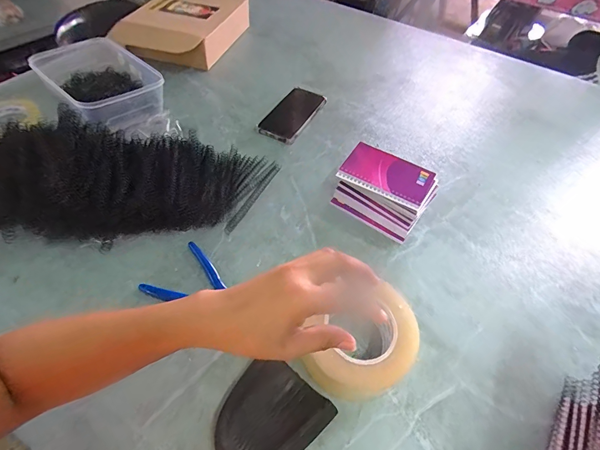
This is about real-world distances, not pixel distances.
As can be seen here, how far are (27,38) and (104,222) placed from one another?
1354 mm

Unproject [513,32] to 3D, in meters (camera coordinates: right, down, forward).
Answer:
(1.316, -1.189, 2.064)

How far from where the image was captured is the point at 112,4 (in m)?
1.29

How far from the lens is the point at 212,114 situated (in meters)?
0.69

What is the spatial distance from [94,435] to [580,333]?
59.9 centimetres

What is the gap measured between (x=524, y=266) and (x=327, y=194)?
317 mm

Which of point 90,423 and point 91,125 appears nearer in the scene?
point 90,423

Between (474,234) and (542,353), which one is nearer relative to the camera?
(542,353)

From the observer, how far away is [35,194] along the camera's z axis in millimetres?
509

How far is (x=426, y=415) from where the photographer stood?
0.38 meters

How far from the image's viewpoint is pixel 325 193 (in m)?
0.57

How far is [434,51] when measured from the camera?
967mm

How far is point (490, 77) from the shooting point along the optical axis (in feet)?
2.96

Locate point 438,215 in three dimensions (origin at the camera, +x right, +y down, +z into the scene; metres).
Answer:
(0.228, -0.017, 0.559)

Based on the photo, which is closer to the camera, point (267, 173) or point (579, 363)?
point (579, 363)

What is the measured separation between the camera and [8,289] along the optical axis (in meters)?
0.45

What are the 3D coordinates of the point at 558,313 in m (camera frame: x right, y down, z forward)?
(0.358, 0.122, 0.474)

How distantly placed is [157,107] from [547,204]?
0.75m

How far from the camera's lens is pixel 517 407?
1.271 ft

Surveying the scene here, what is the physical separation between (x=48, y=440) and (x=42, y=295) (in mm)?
180

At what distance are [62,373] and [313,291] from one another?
0.707 ft

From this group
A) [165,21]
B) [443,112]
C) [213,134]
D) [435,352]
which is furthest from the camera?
[165,21]

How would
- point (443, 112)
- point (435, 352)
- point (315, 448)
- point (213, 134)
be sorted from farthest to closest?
point (443, 112) → point (213, 134) → point (435, 352) → point (315, 448)
